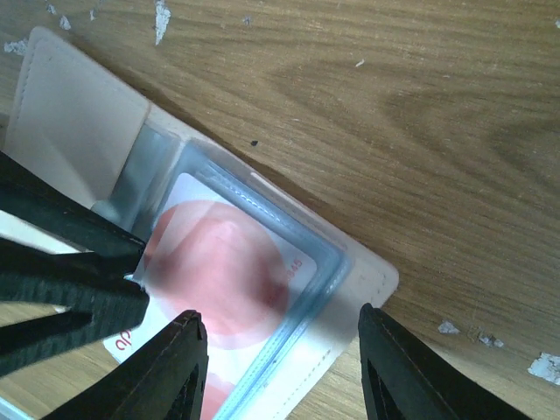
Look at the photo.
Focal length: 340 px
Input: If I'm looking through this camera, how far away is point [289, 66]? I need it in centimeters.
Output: 10.8 centimeters
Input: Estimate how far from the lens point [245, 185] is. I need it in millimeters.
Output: 117 millimeters
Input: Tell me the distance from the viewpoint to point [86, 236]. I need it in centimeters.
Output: 11.4 centimeters
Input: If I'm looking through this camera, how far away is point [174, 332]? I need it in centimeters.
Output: 7.8 centimeters
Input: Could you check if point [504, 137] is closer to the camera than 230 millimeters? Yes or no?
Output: yes
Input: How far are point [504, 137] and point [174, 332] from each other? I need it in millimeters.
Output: 99 millimeters
